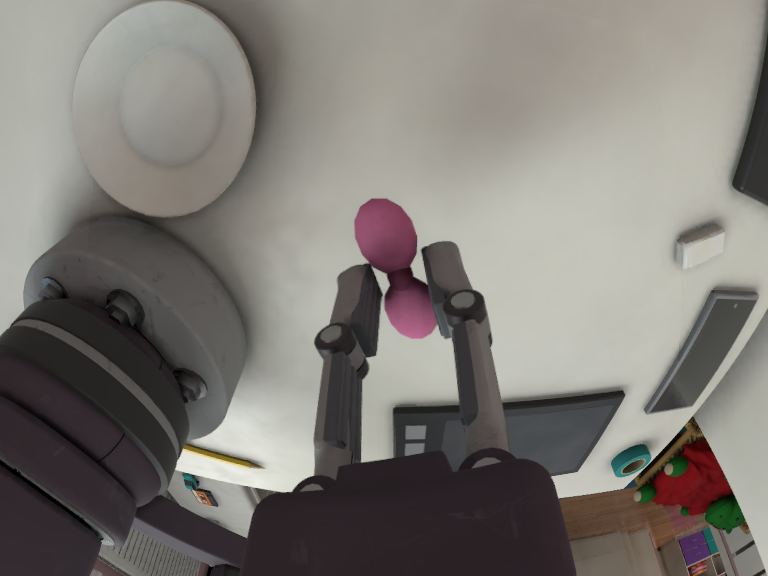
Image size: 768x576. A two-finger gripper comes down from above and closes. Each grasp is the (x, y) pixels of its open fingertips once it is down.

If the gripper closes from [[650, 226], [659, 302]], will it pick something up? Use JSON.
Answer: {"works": false, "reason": "misses"}

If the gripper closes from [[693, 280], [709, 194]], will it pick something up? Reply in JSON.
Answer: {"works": true}

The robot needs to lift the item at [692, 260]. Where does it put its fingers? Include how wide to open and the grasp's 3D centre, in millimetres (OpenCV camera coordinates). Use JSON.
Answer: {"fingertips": [[695, 267], [697, 215]], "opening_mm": 42, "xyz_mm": [211, -30, 192]}

